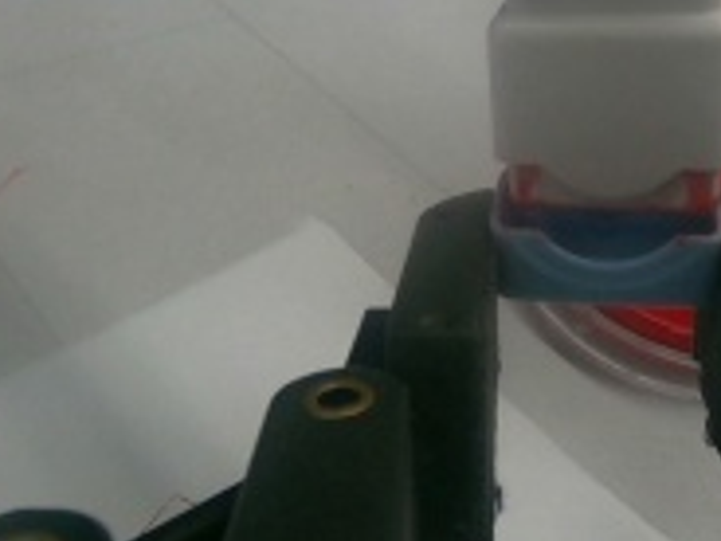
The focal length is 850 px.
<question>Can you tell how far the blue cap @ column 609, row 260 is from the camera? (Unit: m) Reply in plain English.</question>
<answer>The distance between the lens and the blue cap @ column 609, row 260 is 0.086 metres.</answer>
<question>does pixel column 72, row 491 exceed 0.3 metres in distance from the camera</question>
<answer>No</answer>
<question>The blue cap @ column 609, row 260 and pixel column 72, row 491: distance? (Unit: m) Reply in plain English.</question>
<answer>The real-world distance between the blue cap @ column 609, row 260 and pixel column 72, row 491 is approximately 0.104 metres.</answer>
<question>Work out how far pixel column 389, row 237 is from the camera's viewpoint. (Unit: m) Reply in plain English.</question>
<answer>From the lens, pixel column 389, row 237 is about 0.197 metres away.</answer>
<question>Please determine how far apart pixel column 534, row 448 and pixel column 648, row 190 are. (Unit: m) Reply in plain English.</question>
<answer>Measured point to point, pixel column 534, row 448 and pixel column 648, row 190 are 0.086 metres apart.</answer>
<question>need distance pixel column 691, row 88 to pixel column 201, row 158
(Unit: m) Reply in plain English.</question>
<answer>Measured in 3D, the distance from pixel column 691, row 88 to pixel column 201, row 158 is 0.153 metres.</answer>
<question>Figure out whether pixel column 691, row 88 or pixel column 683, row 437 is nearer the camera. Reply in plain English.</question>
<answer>Of the two, pixel column 683, row 437 and pixel column 691, row 88, the one nearest the camera is pixel column 691, row 88.</answer>
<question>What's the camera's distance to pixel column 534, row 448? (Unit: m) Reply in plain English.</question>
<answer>Pixel column 534, row 448 has a depth from the camera of 0.159 metres.</answer>
